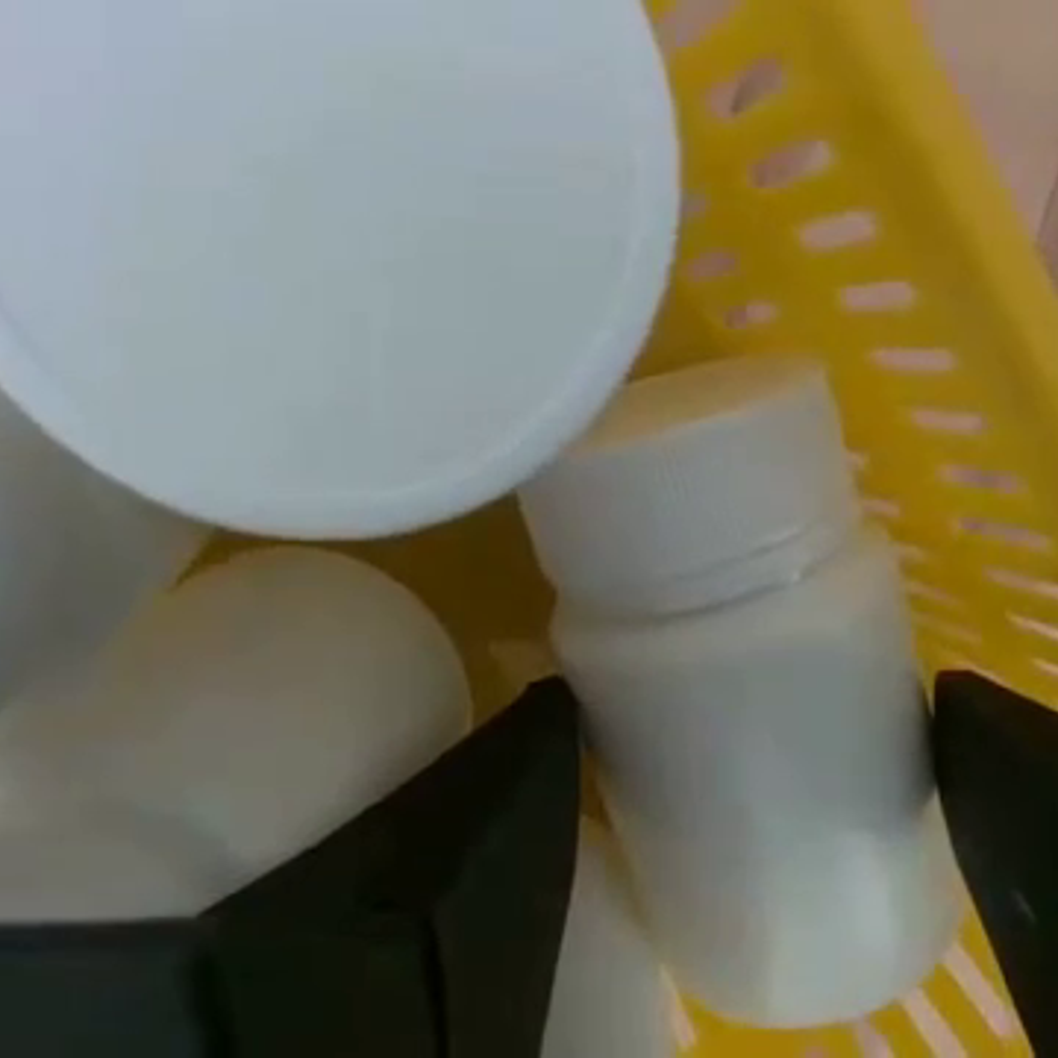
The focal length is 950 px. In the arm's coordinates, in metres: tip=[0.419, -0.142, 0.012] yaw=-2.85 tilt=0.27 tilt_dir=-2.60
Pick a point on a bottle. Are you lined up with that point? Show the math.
Bottle: pixel (733, 636)
Where the gripper would land: (746, 702)
Error right in the picture ≈ -0.009 m
Error up in the picture ≈ 0.016 m
Picture right, in the arm's axes = (cos(yaw), sin(yaw)) = (cos(-2.85), sin(-2.85)) = (-0.958, -0.287)
Picture up, in the arm's axes = (-sin(yaw), cos(yaw)) = (0.287, -0.958)
Move = error right · picture right + error up · picture up = -0.009 · (-0.958, -0.287) + 0.016 · (0.287, -0.958) = (0.013, -0.013) m
Goal = tip + move = (0.419, -0.142) + (0.013, -0.013) = (0.432, -0.155) m
Distance to move = √(0.013² + (-0.013)²) = 0.018 m
Lined up (within 0.02 m)? 0.018 < 0.02, so yes
